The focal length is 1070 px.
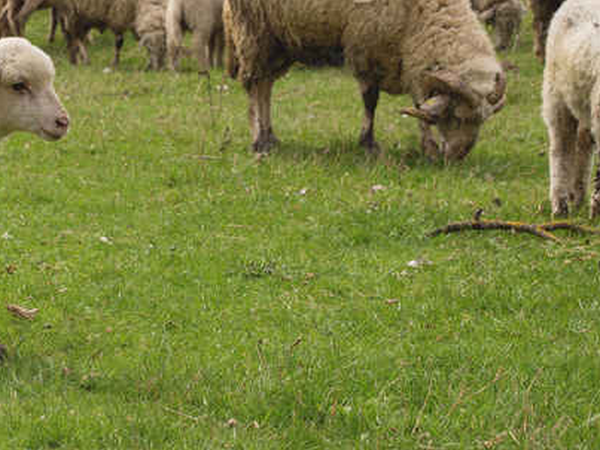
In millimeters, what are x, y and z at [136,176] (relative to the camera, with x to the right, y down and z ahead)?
(-1490, -437, 9656)

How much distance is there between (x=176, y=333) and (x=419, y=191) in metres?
3.30

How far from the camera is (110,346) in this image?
596 centimetres

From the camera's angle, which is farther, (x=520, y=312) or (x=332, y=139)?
(x=332, y=139)

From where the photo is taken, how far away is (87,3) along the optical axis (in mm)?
16188

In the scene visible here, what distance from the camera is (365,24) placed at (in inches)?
394

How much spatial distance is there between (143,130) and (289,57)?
5.92ft

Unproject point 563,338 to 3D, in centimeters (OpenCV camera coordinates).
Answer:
(138, 59, 602)

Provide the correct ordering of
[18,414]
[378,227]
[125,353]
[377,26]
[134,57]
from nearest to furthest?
[18,414]
[125,353]
[378,227]
[377,26]
[134,57]

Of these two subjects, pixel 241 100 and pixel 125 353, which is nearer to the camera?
pixel 125 353

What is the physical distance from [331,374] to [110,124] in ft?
22.7

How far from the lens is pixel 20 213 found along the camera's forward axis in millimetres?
8570

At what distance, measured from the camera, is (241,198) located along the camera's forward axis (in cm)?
884

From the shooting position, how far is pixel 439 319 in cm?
630

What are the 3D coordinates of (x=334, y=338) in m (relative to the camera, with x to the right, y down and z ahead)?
(0.17, 0.60, 5.86)

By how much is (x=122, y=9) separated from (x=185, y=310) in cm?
1049

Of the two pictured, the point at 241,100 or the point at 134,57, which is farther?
the point at 134,57

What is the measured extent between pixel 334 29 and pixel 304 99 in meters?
3.06

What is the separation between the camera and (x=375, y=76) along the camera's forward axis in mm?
10359

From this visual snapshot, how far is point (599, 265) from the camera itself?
713 cm

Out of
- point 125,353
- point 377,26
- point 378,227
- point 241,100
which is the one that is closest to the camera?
point 125,353

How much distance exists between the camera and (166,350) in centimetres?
585

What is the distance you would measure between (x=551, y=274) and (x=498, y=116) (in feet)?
17.3
